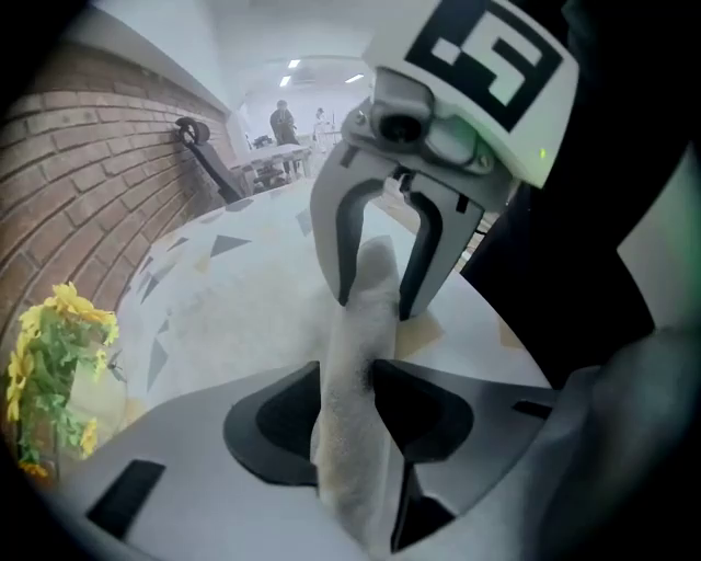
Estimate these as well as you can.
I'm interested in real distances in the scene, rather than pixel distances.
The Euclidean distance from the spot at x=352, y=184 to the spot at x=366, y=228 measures 17.5 cm.
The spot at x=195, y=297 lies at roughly 18.7 cm from the camera.
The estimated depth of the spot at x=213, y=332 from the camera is 15.2 cm.
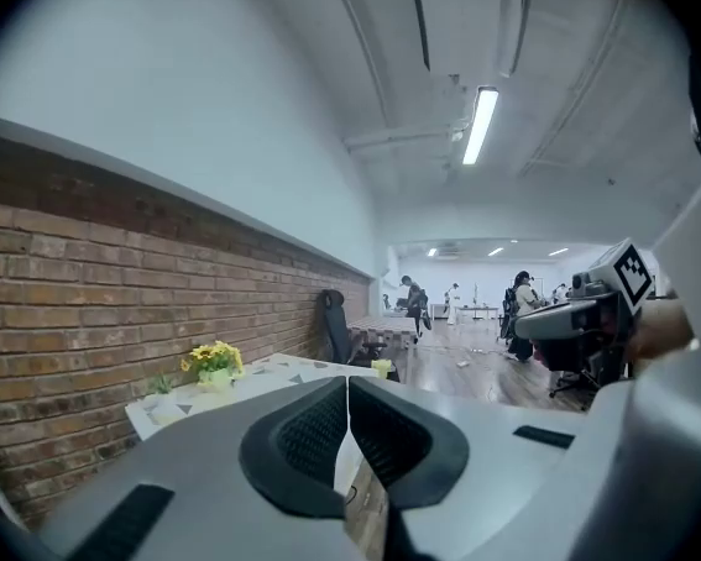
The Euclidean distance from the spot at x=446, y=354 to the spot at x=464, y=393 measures 154.9 cm.
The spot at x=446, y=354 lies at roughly 319.7 cm from the camera.
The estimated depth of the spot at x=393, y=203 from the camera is 331.4 cm.
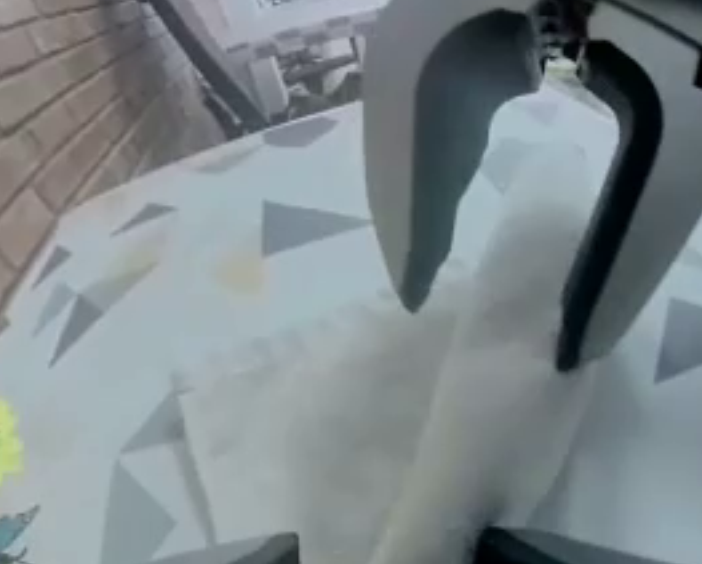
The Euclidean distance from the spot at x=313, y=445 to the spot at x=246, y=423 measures 3.8 cm.
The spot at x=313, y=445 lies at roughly 16.3 cm from the camera.
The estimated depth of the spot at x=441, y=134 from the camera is 12.3 cm.
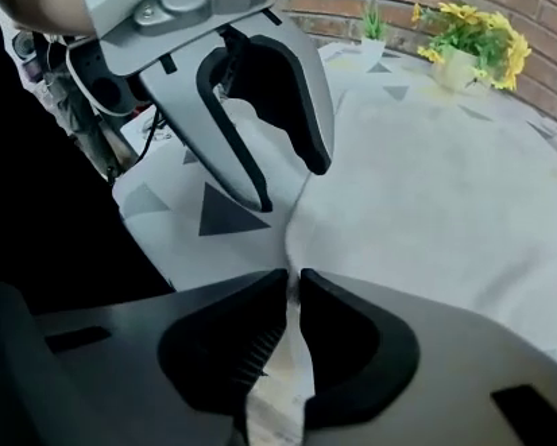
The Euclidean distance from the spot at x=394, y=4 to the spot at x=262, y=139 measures 46.7 cm.
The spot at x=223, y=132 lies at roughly 9.1 cm from the camera.
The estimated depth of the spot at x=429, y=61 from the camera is 30.5 cm.
